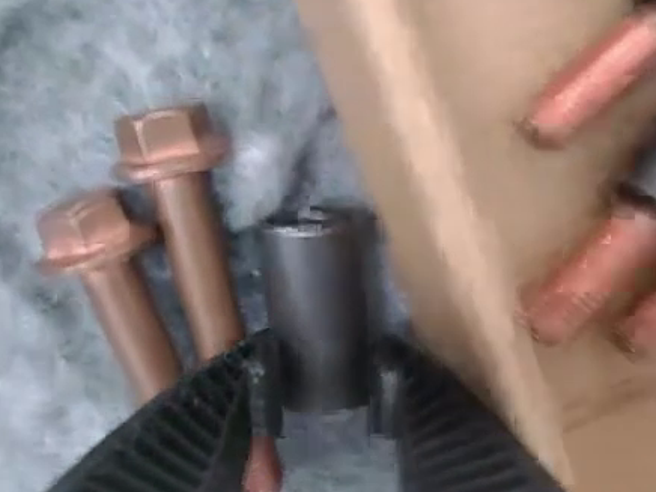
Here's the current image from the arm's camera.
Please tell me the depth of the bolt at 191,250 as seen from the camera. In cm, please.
about 11.5 centimetres
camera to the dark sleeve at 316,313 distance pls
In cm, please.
about 11.8 centimetres
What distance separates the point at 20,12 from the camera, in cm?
about 11.0 centimetres
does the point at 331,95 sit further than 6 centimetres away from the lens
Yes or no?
yes
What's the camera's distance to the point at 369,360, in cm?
about 12.4 centimetres
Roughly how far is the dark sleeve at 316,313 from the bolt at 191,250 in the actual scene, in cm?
about 2.4 centimetres
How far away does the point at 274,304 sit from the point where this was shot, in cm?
about 11.9 centimetres
